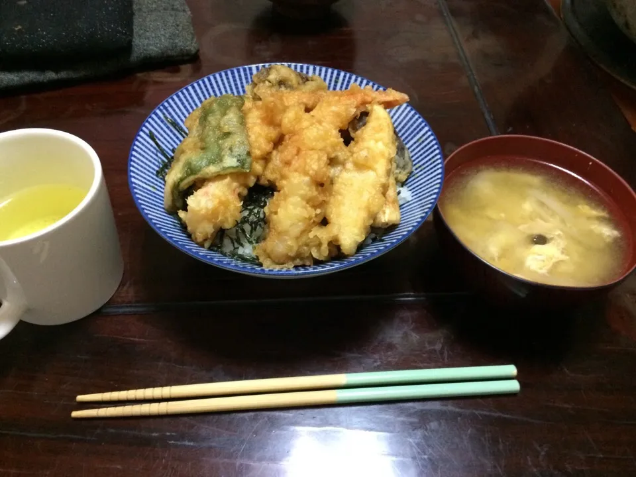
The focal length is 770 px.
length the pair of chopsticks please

0.220m

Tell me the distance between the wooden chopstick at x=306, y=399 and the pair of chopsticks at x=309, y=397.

0.002m

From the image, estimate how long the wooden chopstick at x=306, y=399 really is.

0.220m

